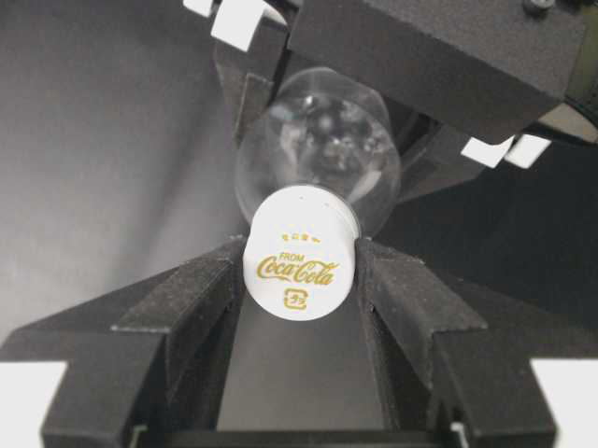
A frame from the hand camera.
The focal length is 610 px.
the small round white bottle cap located at 299,266 ↔ point 289,391 distance (cm) = 26.8
which nearer the small round white bottle cap located at 299,266 or point 367,36 = point 367,36
point 283,115 depth estimate (cm) = 22.0
point 66,272 depth from viewpoint (cm) = 38.8
estimated depth of point 341,240 (cm) = 15.4
